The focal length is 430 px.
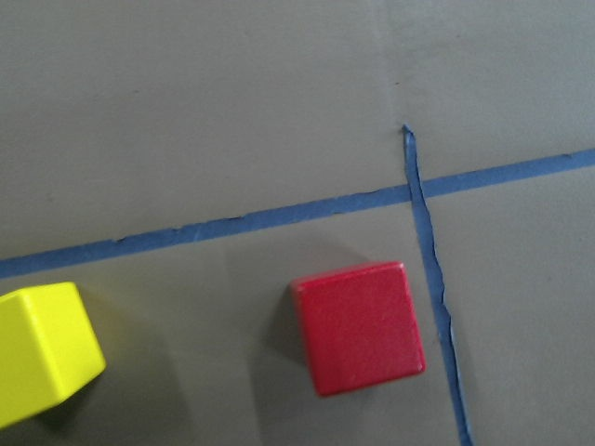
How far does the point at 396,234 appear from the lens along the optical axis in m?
0.24

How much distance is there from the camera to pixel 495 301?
0.798 ft

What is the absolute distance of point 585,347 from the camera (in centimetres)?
24.6

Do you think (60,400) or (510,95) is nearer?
(60,400)

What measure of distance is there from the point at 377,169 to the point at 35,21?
202 mm

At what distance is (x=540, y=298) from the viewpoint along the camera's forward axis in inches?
9.68

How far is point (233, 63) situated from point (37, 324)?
0.16 meters

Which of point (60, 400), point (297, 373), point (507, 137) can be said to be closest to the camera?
point (60, 400)

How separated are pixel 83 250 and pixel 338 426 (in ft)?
0.54

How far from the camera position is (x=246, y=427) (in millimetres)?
226

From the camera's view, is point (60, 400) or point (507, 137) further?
point (507, 137)

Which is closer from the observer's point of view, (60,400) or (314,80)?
(60,400)

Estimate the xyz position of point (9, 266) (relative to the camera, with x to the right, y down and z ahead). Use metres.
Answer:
(-0.148, 0.021, 0.221)

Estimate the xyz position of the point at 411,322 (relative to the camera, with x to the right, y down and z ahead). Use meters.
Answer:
(0.051, 0.044, 0.194)

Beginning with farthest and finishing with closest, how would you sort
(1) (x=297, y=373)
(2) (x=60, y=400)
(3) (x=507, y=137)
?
(3) (x=507, y=137)
(1) (x=297, y=373)
(2) (x=60, y=400)

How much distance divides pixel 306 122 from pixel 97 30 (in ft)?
0.41

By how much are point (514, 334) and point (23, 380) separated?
0.794ft

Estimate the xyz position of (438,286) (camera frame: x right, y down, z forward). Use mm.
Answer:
(78, 34, 241)

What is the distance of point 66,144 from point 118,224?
0.167 ft

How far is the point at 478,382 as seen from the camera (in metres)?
0.24

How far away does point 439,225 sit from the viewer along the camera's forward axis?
0.799 feet

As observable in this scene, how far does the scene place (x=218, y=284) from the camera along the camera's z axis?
0.756 ft

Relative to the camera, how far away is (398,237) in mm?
241
